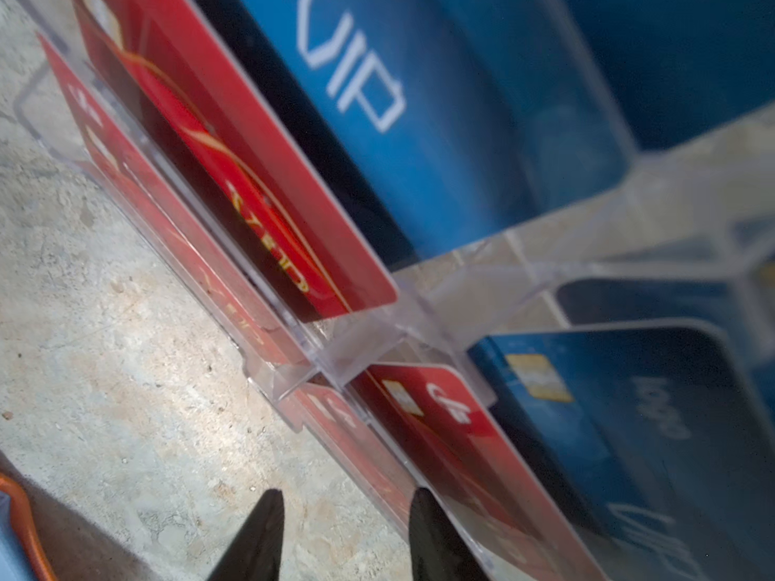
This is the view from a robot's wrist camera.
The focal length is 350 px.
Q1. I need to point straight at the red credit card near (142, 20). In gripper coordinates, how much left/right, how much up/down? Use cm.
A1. left by 3.3, up by 10.2

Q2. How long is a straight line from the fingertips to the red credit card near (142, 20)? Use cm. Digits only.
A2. 10.8

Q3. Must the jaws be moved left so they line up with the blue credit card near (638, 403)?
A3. no

